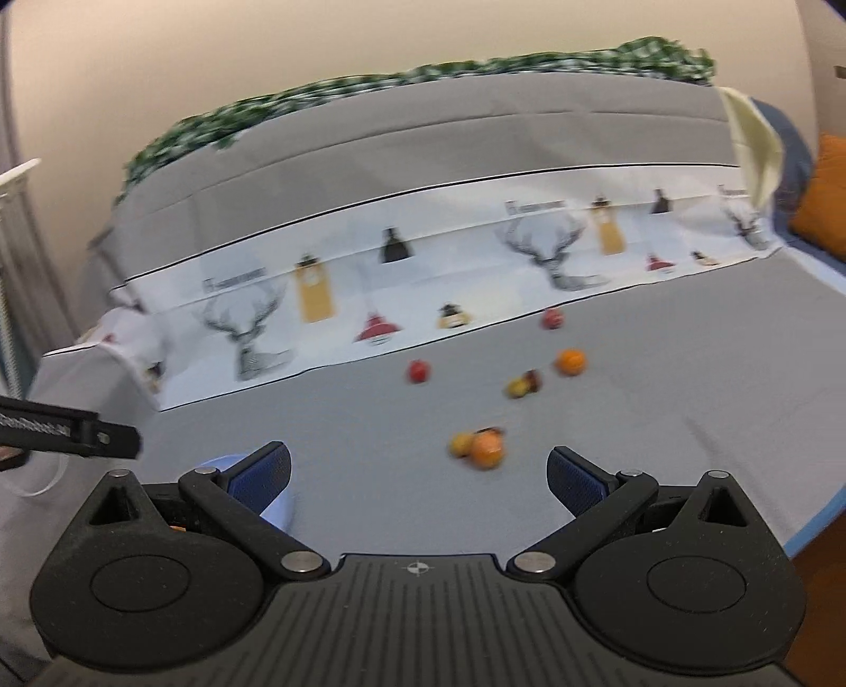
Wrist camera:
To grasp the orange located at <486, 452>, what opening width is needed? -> The breadth of the orange located at <486, 452> is about 3.6 centimetres.
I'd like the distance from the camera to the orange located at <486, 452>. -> From the viewpoint of this photo, the orange located at <486, 452> is 40.2 centimetres away.
